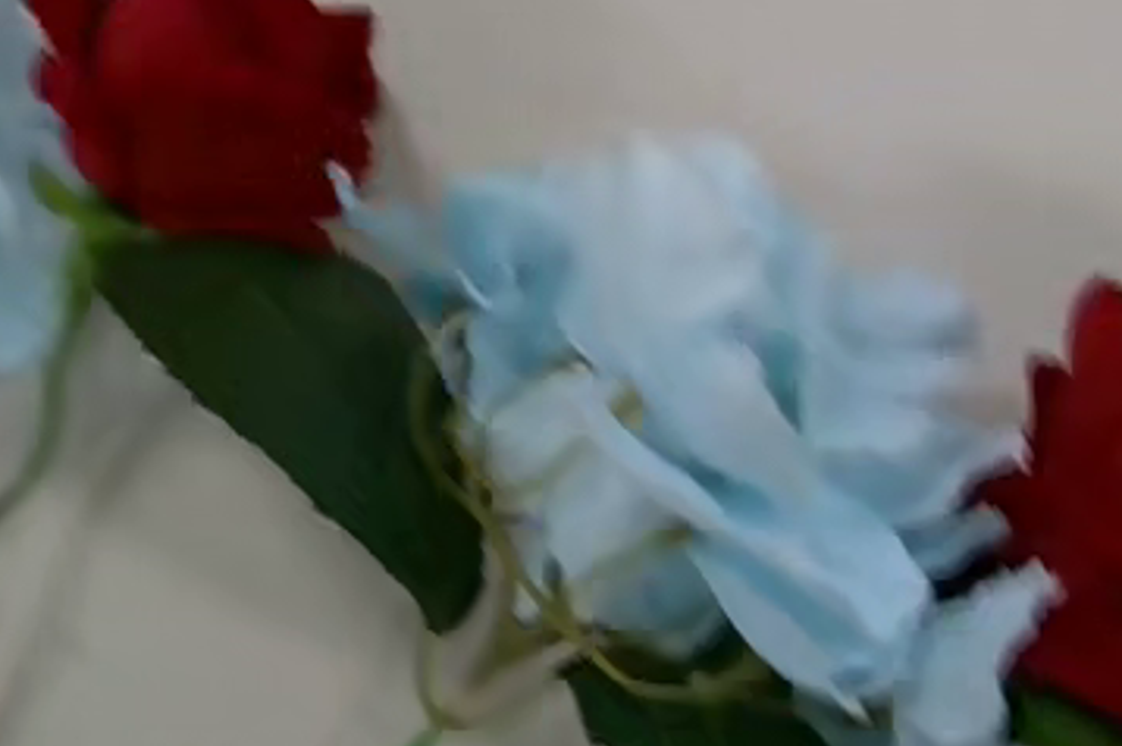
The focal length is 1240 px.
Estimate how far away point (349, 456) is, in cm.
24.2
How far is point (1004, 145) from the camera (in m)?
0.26
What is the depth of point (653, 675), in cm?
23.7
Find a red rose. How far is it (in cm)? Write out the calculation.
Position in the image: (195, 86)
Edge pixels: (45, 54), (378, 92)
Size in the image = √((378 − 45)² + (92 − 54)²) = 335 px
Physical size ≈ 6.9 cm
Distance from the camera = focal length × physical size ÷ size in the image = 1240 × 6.9 ÷ 335 = 25.5 cm
